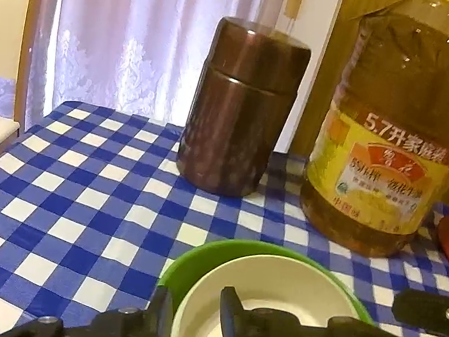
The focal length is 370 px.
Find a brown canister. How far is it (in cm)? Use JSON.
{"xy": [242, 110], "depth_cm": 38.6}
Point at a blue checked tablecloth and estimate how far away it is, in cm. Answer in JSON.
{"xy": [50, 218], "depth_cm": 32.7}
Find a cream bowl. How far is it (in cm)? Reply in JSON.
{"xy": [271, 287], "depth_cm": 24.1}
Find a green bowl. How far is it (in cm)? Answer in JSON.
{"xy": [202, 255], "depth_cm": 23.4}
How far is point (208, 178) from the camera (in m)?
0.430
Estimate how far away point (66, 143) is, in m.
0.439
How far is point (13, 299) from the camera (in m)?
0.246
